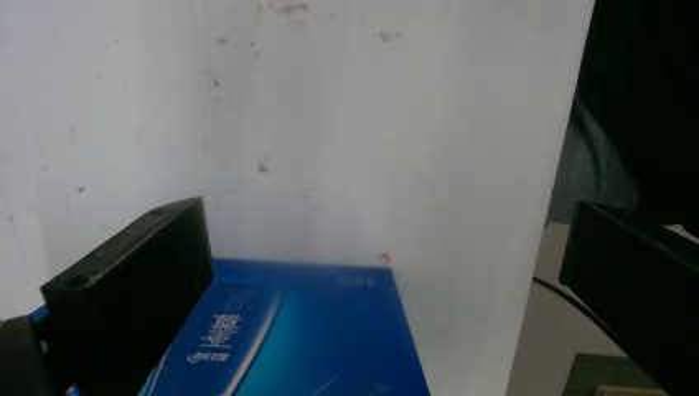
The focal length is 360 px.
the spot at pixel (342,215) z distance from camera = 0.32 meters
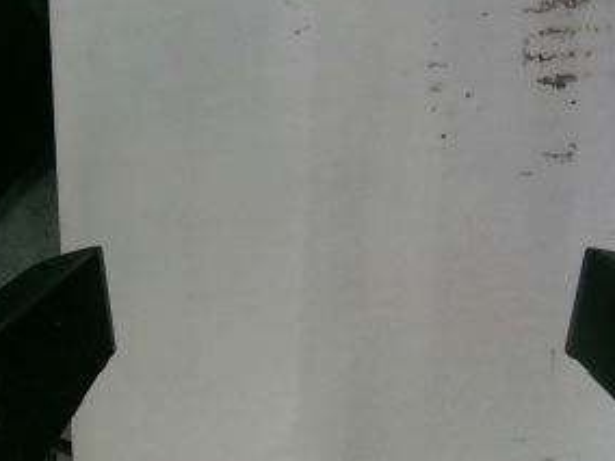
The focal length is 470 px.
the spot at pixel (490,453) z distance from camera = 0.23 meters
